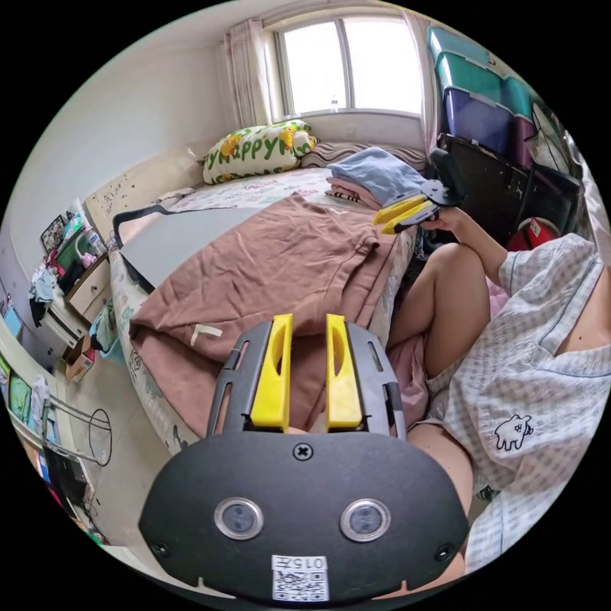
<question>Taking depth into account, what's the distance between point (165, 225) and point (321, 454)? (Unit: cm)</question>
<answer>About 124.8 centimeters.</answer>
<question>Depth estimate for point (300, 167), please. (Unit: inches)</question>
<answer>52.3 inches or so.</answer>
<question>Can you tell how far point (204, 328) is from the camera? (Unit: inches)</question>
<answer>It's 8.9 inches away.</answer>
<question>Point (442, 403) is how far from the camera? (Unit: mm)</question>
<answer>The depth is 331 millimeters.</answer>
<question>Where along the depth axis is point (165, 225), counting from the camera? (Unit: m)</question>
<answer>Around 0.783 meters.</answer>
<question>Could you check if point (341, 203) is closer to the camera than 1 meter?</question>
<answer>yes</answer>
